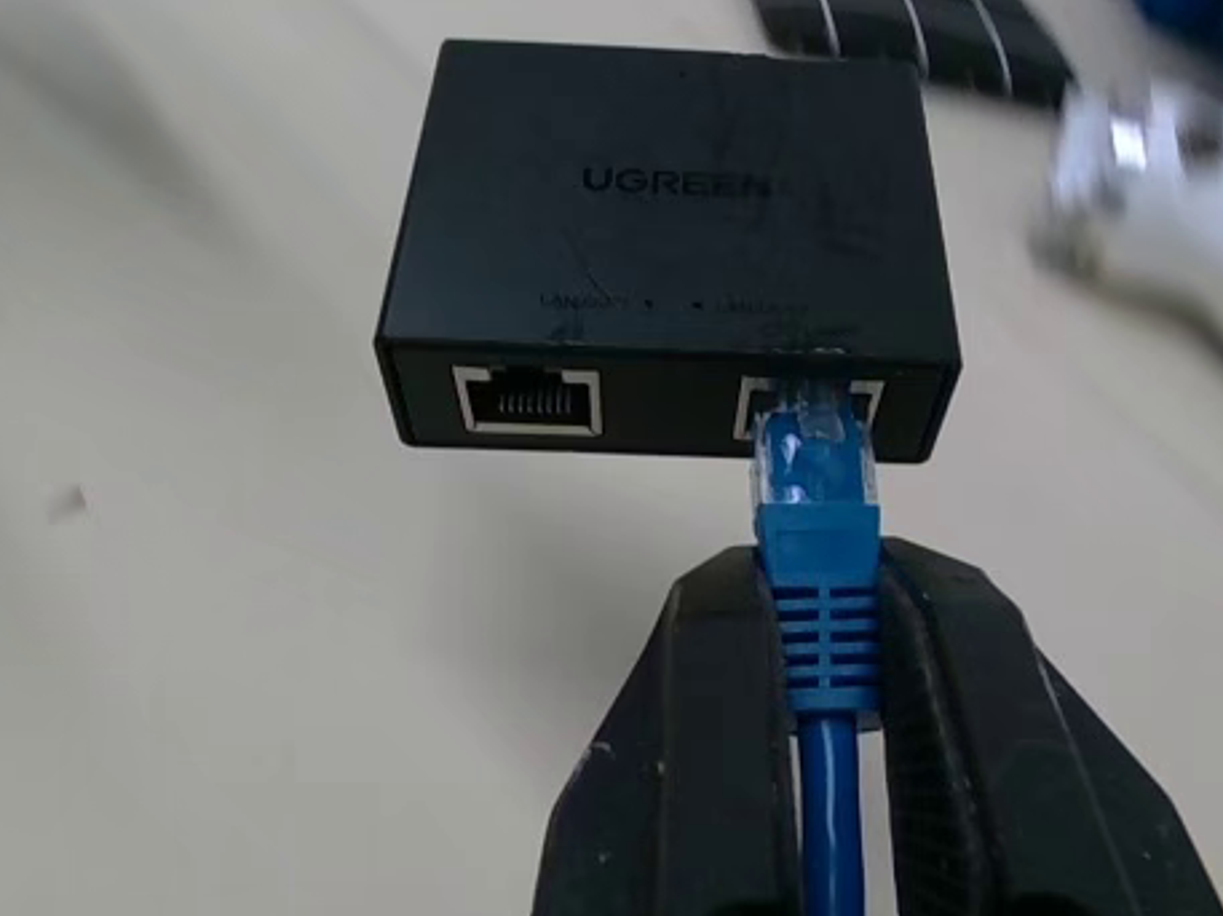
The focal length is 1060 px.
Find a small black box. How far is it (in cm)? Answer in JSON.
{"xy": [648, 239], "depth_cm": 10.9}
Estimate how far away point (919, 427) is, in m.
0.109
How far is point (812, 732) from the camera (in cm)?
8.7
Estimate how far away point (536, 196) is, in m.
0.111
